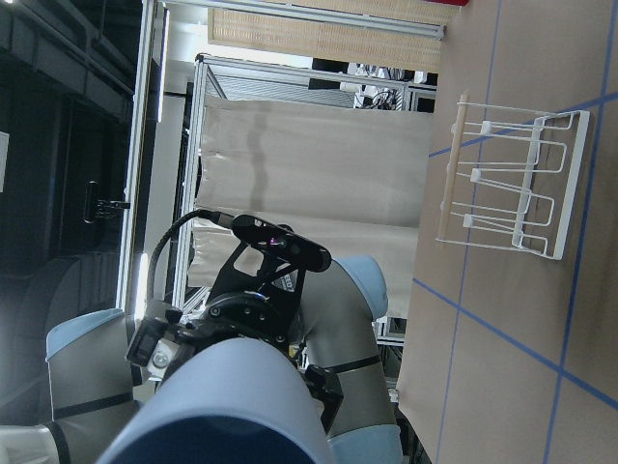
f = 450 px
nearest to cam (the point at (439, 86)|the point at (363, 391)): the point at (363, 391)
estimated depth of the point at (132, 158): 143.7 centimetres
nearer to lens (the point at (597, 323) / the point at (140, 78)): the point at (597, 323)
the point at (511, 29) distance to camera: 94.2 centimetres
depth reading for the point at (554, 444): 66.3 centimetres
